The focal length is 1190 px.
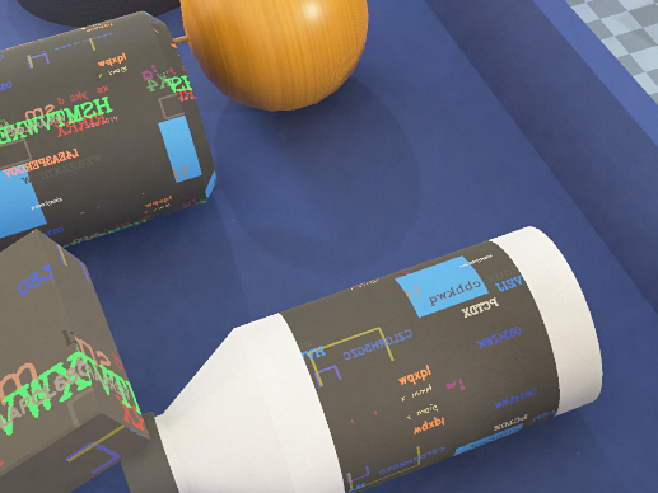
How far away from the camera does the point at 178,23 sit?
58.1 cm

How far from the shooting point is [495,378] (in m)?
0.36

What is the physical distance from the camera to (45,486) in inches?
13.71

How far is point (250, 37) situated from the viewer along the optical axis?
0.47m

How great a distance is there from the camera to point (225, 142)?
51.7cm

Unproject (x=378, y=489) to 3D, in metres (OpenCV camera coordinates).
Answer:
(0.016, 0.080, 0.390)

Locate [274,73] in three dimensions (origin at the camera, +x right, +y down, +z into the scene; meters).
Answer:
(-0.022, -0.069, 0.480)

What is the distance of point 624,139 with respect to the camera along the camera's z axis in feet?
1.33

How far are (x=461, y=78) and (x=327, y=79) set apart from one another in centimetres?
7.2

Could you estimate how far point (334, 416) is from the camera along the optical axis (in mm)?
349

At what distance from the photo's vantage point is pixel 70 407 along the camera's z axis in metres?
0.34

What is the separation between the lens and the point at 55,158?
0.43m

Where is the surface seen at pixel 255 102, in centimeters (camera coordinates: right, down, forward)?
(-3.0, -6.0, 49.8)
